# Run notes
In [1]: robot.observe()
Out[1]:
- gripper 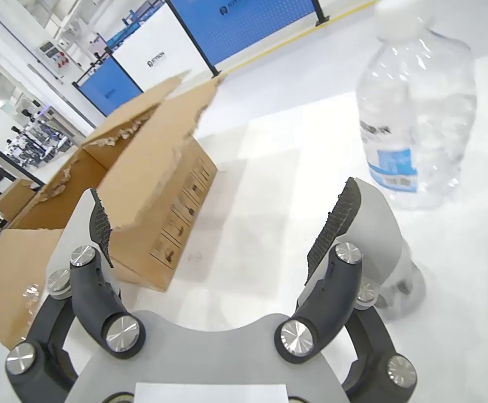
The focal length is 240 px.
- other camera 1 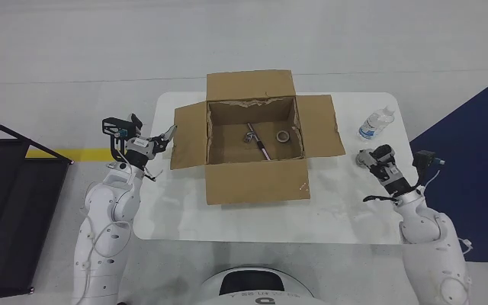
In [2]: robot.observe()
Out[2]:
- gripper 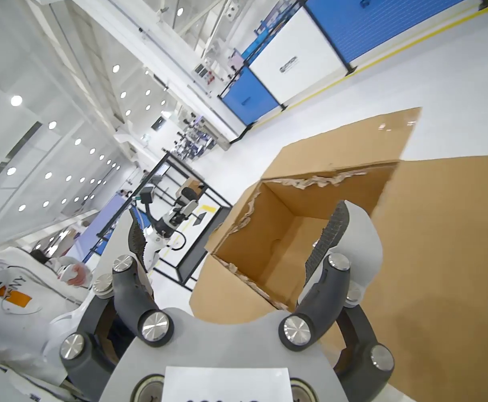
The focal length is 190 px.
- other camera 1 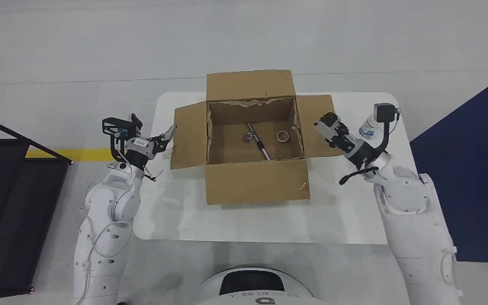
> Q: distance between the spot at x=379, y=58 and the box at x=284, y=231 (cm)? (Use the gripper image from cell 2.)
286.5
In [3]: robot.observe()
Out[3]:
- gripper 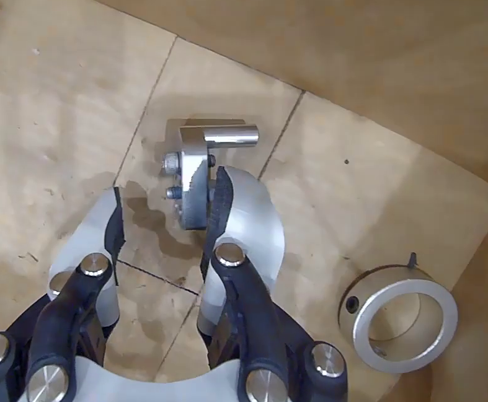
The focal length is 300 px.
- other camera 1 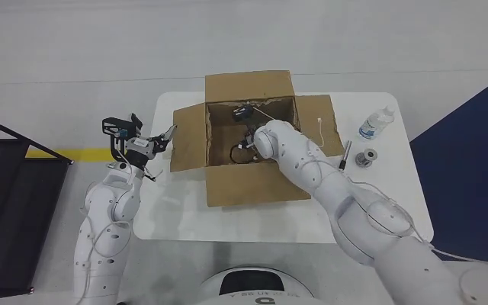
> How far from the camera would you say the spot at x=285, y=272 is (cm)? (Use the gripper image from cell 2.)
47.2
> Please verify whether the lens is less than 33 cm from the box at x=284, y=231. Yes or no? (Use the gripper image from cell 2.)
No
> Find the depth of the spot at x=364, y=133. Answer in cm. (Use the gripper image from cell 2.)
32.1
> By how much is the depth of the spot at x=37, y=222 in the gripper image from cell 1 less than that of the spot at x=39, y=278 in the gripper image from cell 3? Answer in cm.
10.0
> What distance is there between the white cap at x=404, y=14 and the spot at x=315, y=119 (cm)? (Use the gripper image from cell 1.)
26.6
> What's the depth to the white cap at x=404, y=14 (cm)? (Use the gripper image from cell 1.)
13.2
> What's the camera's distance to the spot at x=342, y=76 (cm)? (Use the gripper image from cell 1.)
155.2
